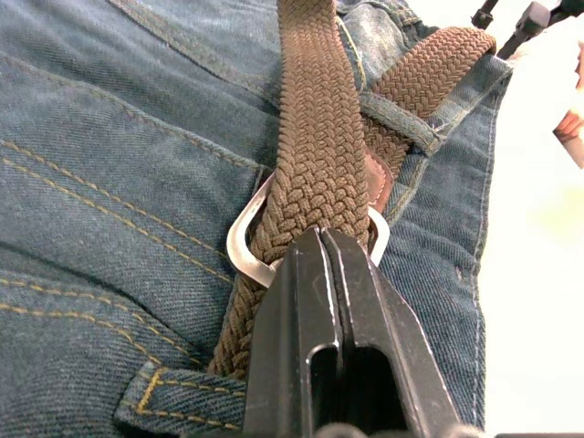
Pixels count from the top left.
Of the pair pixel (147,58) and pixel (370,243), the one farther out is pixel (147,58).
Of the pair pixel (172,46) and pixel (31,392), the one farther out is pixel (172,46).
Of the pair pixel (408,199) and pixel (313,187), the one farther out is pixel (408,199).
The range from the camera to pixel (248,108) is 0.151 meters.
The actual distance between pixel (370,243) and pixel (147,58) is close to 0.121 meters.
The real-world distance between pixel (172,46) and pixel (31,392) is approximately 0.149 meters.
